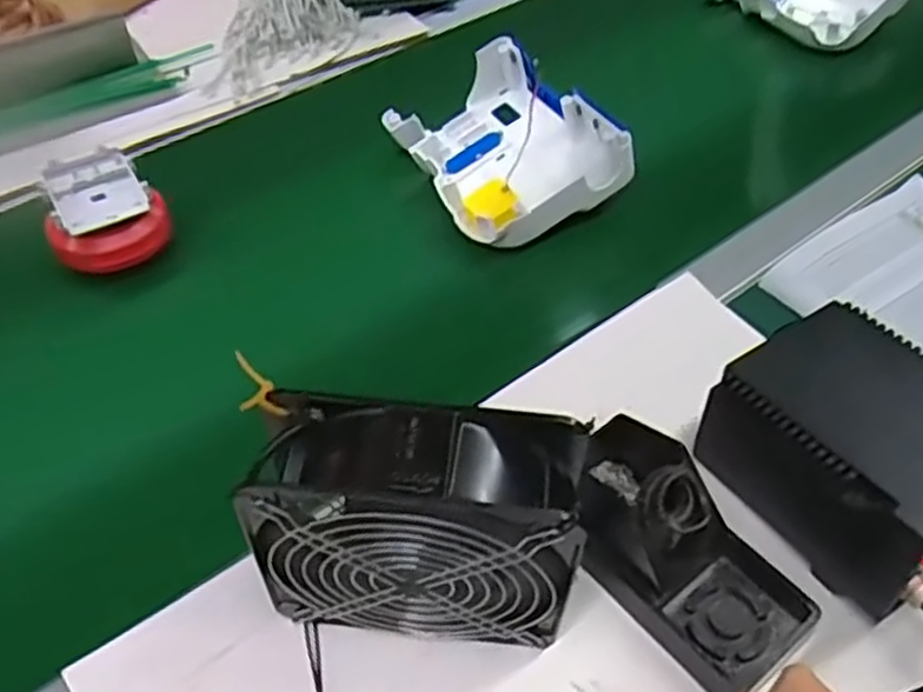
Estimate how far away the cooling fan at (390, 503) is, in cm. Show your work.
Opposite edges: (233, 498), (585, 535)
True size: about 17.8 cm
Size in pixels = sqrt((585 - 233)^2 + (535 - 498)^2) = 354 px
Focal length: about 830 px
Depth = focal length * true size / size in pixels = 830 * 17.8 / 354 = 41.7 cm
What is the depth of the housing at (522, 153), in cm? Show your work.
Opposite edges: (477, 51), (592, 209)
True size: about 16.2 cm
Size in pixels = sqrt((592 - 477)^2 + (209 - 51)^2) = 195 px
Depth = focal length * true size / size in pixels = 830 * 16.2 / 195 = 69.0 cm
